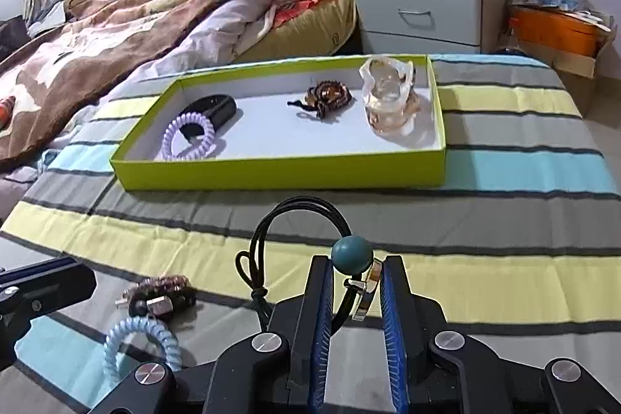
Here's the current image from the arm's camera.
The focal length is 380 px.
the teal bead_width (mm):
13
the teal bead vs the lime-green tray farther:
lime-green tray
